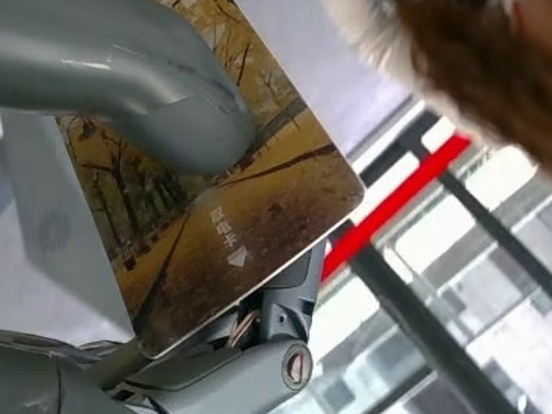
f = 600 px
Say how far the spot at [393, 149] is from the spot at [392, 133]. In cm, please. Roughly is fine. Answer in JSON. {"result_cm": 14}
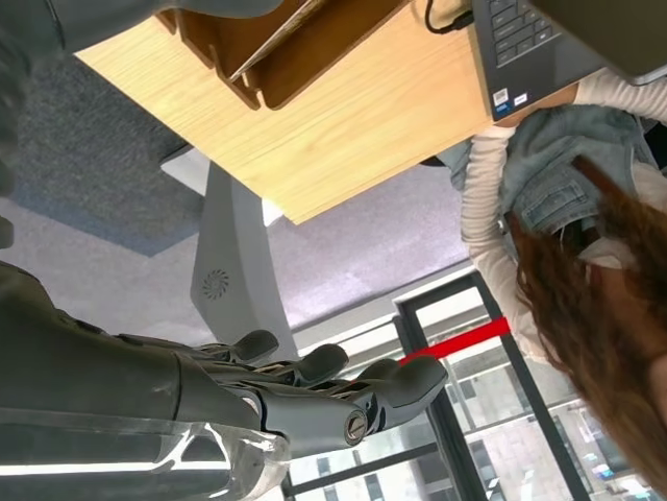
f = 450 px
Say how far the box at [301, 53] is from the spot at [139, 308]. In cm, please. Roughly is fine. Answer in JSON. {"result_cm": 256}
